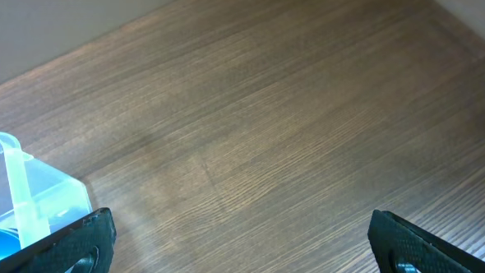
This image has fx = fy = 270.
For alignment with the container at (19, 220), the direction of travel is left.
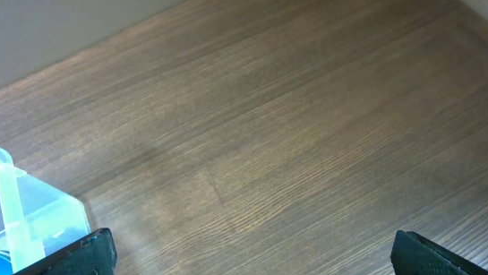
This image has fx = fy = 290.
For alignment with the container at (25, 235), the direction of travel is left.
